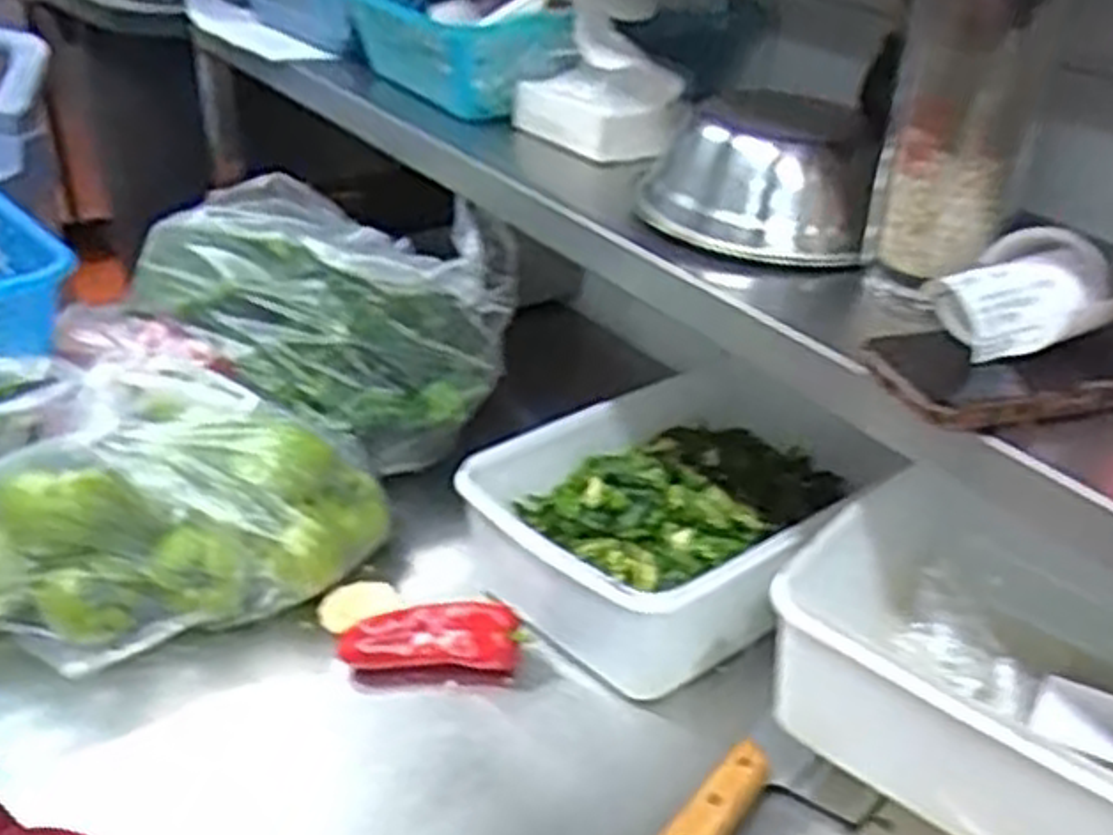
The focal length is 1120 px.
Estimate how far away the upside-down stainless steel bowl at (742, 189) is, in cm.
69.2
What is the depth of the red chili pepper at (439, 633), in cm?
74.4
